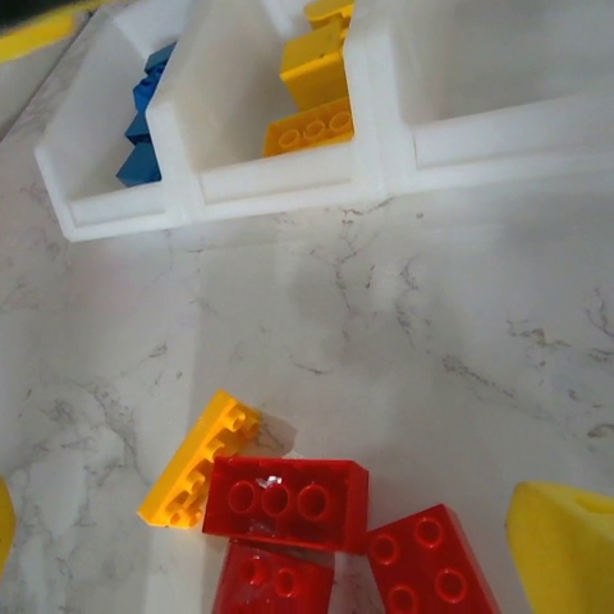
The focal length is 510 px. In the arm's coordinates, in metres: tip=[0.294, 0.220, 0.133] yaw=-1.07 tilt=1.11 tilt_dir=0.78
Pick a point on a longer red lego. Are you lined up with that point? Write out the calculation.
Longer red lego: at (306, 504)
Where the gripper would land, going straight down: (410, 571)
Error right in the picture ~ -0.036 m
Error up in the picture ~ 0.026 m
Picture right, in the arm's axes = (cos(yaw), sin(yaw)) = (cos(-1.07), sin(-1.07)) = (0.480, -0.877)
Picture up, in the arm's axes = (-sin(yaw), cos(yaw)) = (0.877, 0.480)
Move = error right * picture right + error up * picture up = -0.036 * (0.480, -0.877) + 0.026 * (0.877, 0.480) = (0.006, 0.044) m
Goal = tip + move = (0.294, 0.220) + (0.006, 0.044) = (0.300, 0.264) m
Length of the move = sqrt(0.006**2 + 0.044**2) = 0.044 m
Lined up (within 0.02 m)? 0.044 >= 0.02, so no
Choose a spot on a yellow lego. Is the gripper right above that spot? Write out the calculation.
Yellow lego: at (227, 425)
Where the gripper would land, going straight down: (410, 571)
Error right in the picture ~ -0.070 m
Error up in the picture ~ 0.062 m
Picture right, in the arm's axes = (cos(yaw), sin(yaw)) = (cos(-1.07), sin(-1.07)) = (0.480, -0.877)
Picture up, in the arm's axes = (-sin(yaw), cos(yaw)) = (0.877, 0.480)
Move = error right * picture right + error up * picture up = -0.070 * (0.480, -0.877) + 0.062 * (0.877, 0.480) = (0.021, 0.091) m
Goal = tip + move = (0.294, 0.220) + (0.021, 0.091) = (0.315, 0.311) m
Length of the move = sqrt(0.021**2 + 0.091**2) = 0.093 m
Lined up (within 0.02 m)? 0.093 >= 0.02, so no
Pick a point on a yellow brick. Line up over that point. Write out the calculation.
Yellow brick: at (326, 124)
Where the gripper would land, going straight down: (410, 571)
Error right in the picture ~ -0.006 m
Error up in the picture ~ 0.227 m
Picture right, in the arm's axes = (cos(yaw), sin(yaw)) = (cos(-1.07), sin(-1.07)) = (0.480, -0.877)
Picture up, in the arm's axes = (-sin(yaw), cos(yaw)) = (0.877, 0.480)
Move = error right * picture right + error up * picture up = -0.006 * (0.480, -0.877) + 0.227 * (0.877, 0.480) = (0.196, 0.114) m
Goal = tip + move = (0.294, 0.220) + (0.196, 0.114) = (0.490, 0.334) m
Length of the move = sqrt(0.196**2 + 0.114**2) = 0.227 m
Lined up already (within 0.02 m)? 0.227 >= 0.02, so no
